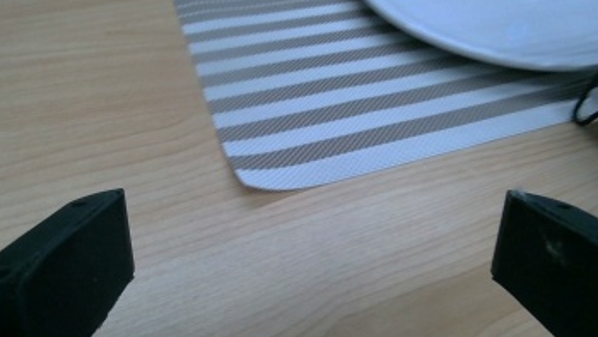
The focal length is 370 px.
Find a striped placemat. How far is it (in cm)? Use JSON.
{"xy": [340, 100], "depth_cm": 20.7}
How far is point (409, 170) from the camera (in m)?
0.179
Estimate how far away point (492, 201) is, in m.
0.170
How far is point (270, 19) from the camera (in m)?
0.255
